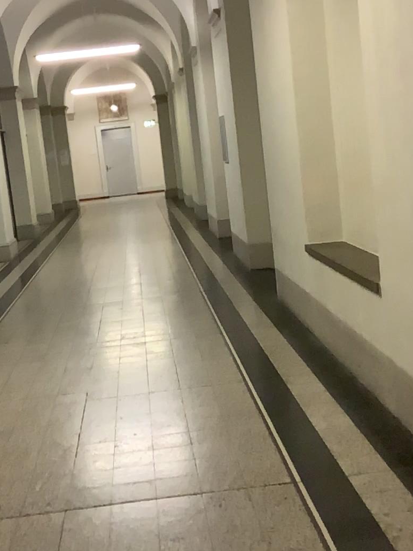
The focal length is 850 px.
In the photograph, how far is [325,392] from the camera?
4.92m

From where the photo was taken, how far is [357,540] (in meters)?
3.22

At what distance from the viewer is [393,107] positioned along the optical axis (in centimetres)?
387

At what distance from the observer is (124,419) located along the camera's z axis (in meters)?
4.84

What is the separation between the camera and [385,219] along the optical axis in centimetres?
421

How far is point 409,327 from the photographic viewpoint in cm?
405

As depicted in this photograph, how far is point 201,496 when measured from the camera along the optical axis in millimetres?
3767

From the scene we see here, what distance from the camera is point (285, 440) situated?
4329mm

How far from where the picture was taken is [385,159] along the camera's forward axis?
4.04 meters
